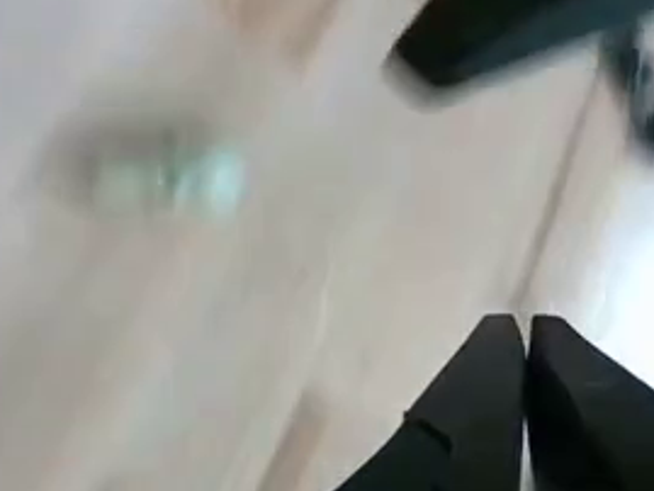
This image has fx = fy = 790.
<question>Please identify which of point (x=543, y=52) and point (x=105, y=346) is nearest the camera.</question>
<answer>point (x=543, y=52)</answer>
<question>what is distance of point (x=3, y=266) to the camera</question>
<answer>0.194 m</answer>
<question>How far is point (x=81, y=57) from where the picture was taken?</question>
<answer>0.206 m</answer>
